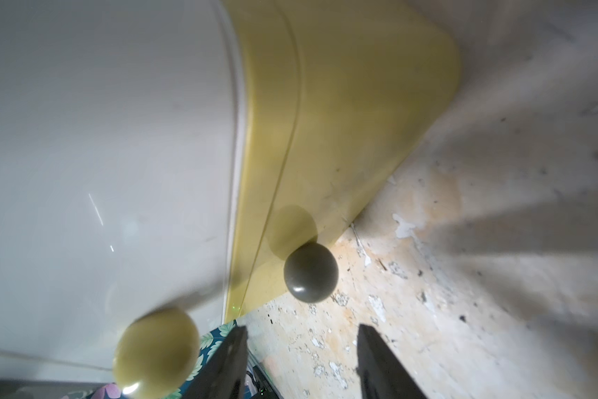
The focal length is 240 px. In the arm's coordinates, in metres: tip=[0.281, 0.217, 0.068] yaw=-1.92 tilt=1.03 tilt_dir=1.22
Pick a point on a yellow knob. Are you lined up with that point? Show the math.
Yellow knob: pixel (156, 354)
Spot straight below the gripper: (395, 281)
Offset right in the image ~ -0.016 m
Offset up in the image ~ 0.006 m (measured in the arm's xy plane; from this camera angle, the point appears below the landing spot)
Image right, in the arm's axes = (cos(yaw), sin(yaw)) = (cos(-1.92), sin(-1.92)) = (-0.342, -0.940)
Image up, in the arm's axes = (-sin(yaw), cos(yaw)) = (0.940, -0.342)
Move = offset right * image right + offset up * image up = -0.016 * (-0.342, -0.940) + 0.006 * (0.940, -0.342) = (0.011, 0.013) m
Goal = tip + move = (0.281, 0.217) + (0.011, 0.013) = (0.292, 0.230) m
Distance to move = sqrt(0.011**2 + 0.013**2) = 0.017 m
Lined up (within 0.02 m)? 0.017 < 0.02, so yes
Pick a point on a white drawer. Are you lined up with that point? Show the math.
White drawer: pixel (94, 109)
Spot straight below the gripper: (395, 281)
Offset right in the image ~ 0.008 m (measured in the arm's xy plane; from this camera angle, the point appears left of the landing spot)
Offset up in the image ~ 0.084 m
Image right, in the arm's axes = (cos(yaw), sin(yaw)) = (cos(-1.92), sin(-1.92)) = (-0.342, -0.940)
Image up, in the arm's axes = (-sin(yaw), cos(yaw)) = (0.940, -0.342)
Move = offset right * image right + offset up * image up = 0.008 * (-0.342, -0.940) + 0.084 * (0.940, -0.342) = (0.076, -0.036) m
Goal = tip + move = (0.281, 0.217) + (0.076, -0.036) = (0.357, 0.181) m
Distance to move = sqrt(0.076**2 + (-0.036)**2) = 0.084 m
Lined up (within 0.02 m)? 0.084 >= 0.02, so no
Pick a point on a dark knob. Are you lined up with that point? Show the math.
Dark knob: pixel (310, 272)
Spot straight below the gripper: (395, 281)
Offset right in the image ~ -0.018 m
Offset up in the image ~ 0.011 m
Image right, in the arm's axes = (cos(yaw), sin(yaw)) = (cos(-1.92), sin(-1.92)) = (-0.342, -0.940)
Image up, in the arm's axes = (-sin(yaw), cos(yaw)) = (0.940, -0.342)
Move = offset right * image right + offset up * image up = -0.018 * (-0.342, -0.940) + 0.011 * (0.940, -0.342) = (0.016, 0.013) m
Goal = tip + move = (0.281, 0.217) + (0.016, 0.013) = (0.297, 0.230) m
Distance to move = sqrt(0.016**2 + 0.013**2) = 0.021 m
Lined up (within 0.02 m)? 0.021 >= 0.02, so no
